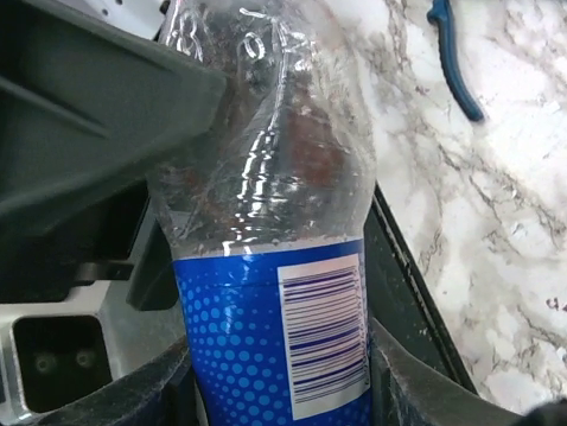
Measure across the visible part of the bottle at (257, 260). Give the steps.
Physical size ≈ 4.6 cm
Edges: (174, 262), (363, 259)
Apparent size = √((363 - 174)² + (262 - 259)²) = 189 px
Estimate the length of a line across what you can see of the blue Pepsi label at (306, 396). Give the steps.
Physical size ≈ 4.0 cm
Edges: (203, 405), (368, 392)
Apparent size = √((368 - 203)² + (405 - 392)²) = 166 px
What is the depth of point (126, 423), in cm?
7.1
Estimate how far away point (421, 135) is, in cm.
41.4
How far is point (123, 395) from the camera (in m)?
0.085
